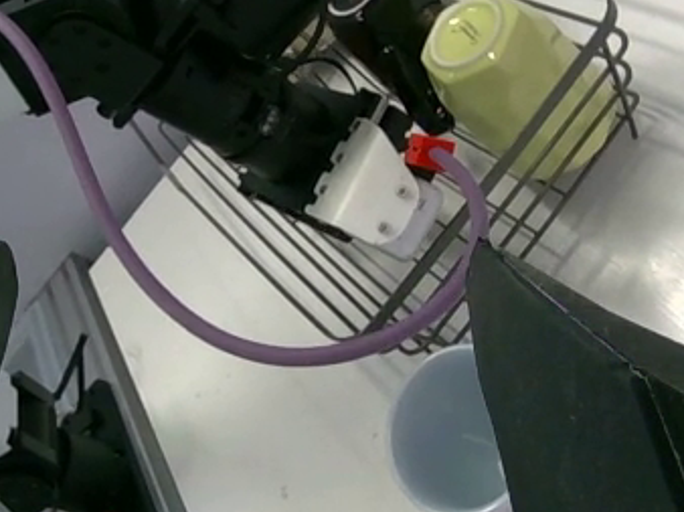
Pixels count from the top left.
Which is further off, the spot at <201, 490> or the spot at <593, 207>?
spot at <201, 490>
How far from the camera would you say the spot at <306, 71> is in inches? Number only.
29.1
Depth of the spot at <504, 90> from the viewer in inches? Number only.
17.7
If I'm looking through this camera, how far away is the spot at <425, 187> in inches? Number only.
16.4
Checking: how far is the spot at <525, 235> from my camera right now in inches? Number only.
21.5
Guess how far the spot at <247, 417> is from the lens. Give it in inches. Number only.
25.3
